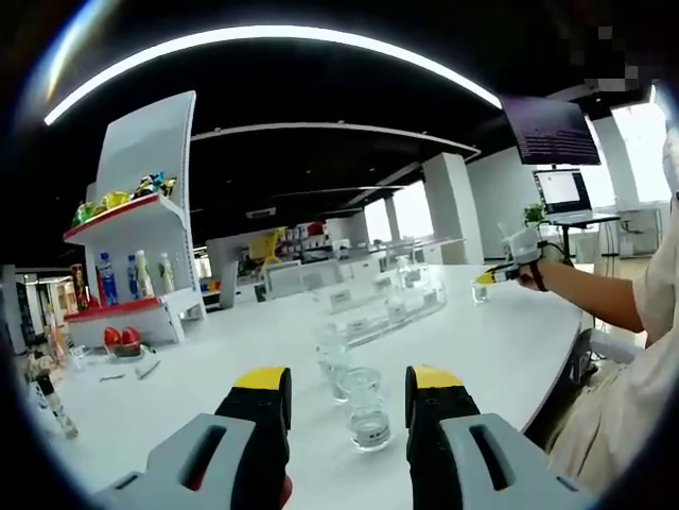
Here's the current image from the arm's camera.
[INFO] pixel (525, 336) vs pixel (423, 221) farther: pixel (423, 221)
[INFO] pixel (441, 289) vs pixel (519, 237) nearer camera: pixel (519, 237)
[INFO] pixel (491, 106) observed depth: 2.5 m
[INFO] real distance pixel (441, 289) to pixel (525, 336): 0.3 m
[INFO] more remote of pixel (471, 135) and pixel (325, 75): pixel (471, 135)
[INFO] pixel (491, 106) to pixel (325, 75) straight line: 2.8 m
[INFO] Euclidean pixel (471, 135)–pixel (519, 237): 4.5 m
